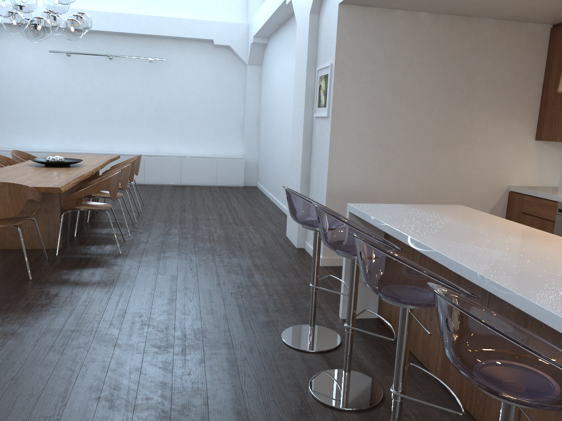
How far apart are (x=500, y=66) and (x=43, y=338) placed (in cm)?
469

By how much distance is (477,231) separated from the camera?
2732 mm

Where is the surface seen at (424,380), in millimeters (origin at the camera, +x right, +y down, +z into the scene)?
(819, 969, 2777)

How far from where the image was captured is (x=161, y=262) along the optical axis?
4.75 meters

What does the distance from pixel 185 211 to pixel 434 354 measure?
5237 mm

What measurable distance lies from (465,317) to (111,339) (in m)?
2.54

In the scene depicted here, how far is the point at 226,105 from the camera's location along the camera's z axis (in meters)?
10.5

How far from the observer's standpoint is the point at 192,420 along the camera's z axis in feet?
7.55

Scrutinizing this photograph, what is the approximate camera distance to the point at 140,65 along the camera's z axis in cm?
1000

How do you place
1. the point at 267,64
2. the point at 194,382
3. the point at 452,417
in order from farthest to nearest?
1. the point at 267,64
2. the point at 194,382
3. the point at 452,417

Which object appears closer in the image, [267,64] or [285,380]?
[285,380]

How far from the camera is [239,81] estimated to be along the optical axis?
411 inches

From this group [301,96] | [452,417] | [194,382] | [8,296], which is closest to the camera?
[452,417]

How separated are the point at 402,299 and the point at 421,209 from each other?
1.78 metres

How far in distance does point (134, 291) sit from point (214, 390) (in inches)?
64.3

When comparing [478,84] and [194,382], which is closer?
[194,382]

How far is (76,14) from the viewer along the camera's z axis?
220 inches

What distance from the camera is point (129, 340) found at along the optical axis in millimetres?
3087

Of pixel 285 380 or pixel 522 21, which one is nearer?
pixel 285 380

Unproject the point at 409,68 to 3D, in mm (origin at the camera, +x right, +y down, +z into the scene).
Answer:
(1243, -1376, 4702)

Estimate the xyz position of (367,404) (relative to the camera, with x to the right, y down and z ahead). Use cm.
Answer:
(44, 99, 248)

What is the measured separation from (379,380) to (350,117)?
2681 mm

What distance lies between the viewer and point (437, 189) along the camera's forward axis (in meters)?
5.00
